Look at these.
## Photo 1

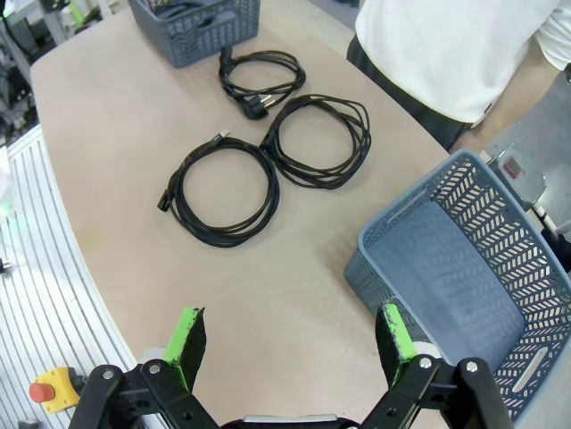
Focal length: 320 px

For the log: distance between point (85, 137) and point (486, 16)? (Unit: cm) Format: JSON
{"estimate_cm": 71.4}
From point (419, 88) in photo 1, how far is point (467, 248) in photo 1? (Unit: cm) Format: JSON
{"estimate_cm": 29.4}
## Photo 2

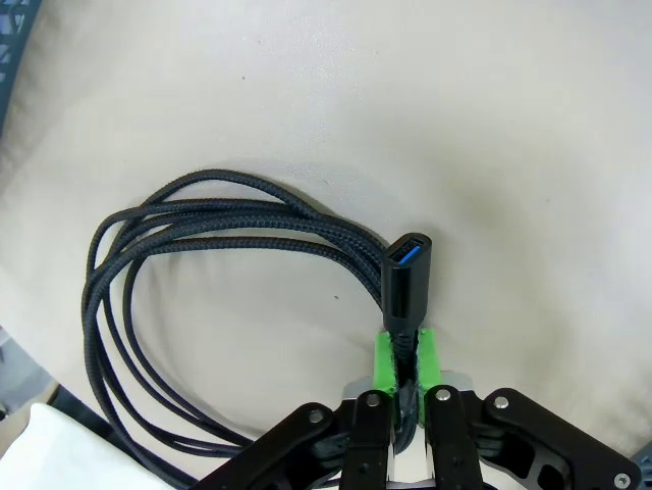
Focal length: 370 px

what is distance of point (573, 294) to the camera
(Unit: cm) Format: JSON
{"estimate_cm": 13.8}
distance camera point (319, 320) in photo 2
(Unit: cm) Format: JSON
{"estimate_cm": 16.3}
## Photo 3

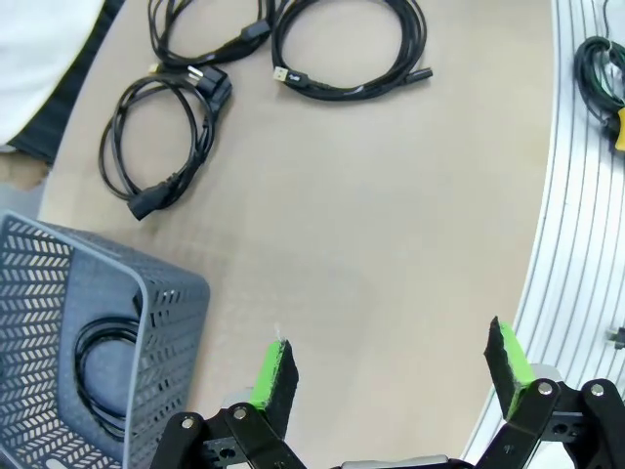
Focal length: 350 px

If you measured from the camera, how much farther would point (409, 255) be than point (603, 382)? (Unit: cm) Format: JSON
{"estimate_cm": 24.8}
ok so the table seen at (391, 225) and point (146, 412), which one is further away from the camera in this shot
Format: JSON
{"estimate": "table seen at (391, 225)"}
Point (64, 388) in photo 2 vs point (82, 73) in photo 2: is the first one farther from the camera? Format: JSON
{"estimate": true}
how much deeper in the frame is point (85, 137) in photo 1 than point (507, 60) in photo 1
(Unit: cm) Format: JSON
{"estimate_cm": 11.0}
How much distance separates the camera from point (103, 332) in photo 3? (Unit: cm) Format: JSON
{"estimate_cm": 35.2}
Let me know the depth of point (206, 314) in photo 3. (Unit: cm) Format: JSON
{"estimate_cm": 34.6}
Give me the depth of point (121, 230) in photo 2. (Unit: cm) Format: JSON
{"estimate_cm": 15.9}
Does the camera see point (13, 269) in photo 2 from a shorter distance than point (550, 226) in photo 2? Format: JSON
{"estimate": false}
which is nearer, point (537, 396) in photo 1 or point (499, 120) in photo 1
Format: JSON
{"estimate": "point (537, 396) in photo 1"}
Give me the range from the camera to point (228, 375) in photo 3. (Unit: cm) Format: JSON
{"estimate_cm": 33.8}
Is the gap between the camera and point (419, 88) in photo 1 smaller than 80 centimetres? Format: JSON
{"estimate": true}
